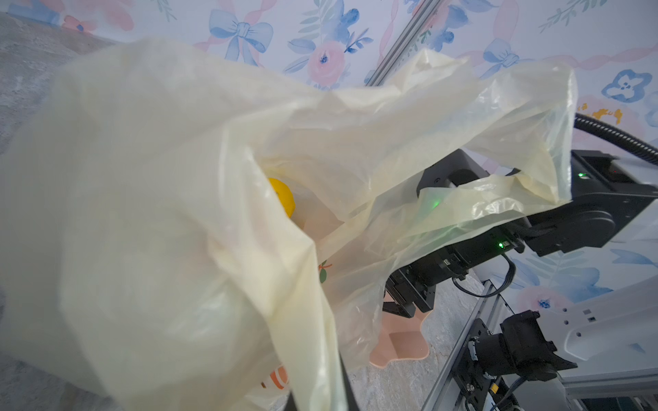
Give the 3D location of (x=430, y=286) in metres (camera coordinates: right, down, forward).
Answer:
(0.135, 0.092, 0.292)

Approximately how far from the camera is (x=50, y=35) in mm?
330

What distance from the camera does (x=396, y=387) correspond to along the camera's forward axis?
1.111 feet

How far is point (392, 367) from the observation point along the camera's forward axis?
35.4cm

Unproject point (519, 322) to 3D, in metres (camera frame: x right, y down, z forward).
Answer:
(0.350, 0.189, 0.412)

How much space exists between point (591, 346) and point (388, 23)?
2.721ft

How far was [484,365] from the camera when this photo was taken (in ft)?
1.458

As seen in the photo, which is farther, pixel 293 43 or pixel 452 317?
pixel 293 43

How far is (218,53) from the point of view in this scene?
520 millimetres

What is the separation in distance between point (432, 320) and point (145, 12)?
0.758 m

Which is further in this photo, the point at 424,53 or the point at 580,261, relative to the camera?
the point at 580,261

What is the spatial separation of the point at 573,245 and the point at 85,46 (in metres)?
0.652

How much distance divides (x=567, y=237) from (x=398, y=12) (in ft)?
2.493

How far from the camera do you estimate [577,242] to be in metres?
0.193

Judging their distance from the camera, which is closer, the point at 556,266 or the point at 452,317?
the point at 452,317

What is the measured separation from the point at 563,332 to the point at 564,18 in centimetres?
66.4

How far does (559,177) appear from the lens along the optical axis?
0.450ft

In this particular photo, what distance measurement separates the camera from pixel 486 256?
0.241 metres

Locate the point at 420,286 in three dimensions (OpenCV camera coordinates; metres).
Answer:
(0.118, 0.088, 0.280)

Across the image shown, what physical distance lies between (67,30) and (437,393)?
2.581 feet

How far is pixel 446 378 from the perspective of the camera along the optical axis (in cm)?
40.0

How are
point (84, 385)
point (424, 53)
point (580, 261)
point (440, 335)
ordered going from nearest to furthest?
point (424, 53) → point (84, 385) → point (440, 335) → point (580, 261)

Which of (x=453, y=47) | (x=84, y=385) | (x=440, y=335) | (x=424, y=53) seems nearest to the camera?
(x=424, y=53)
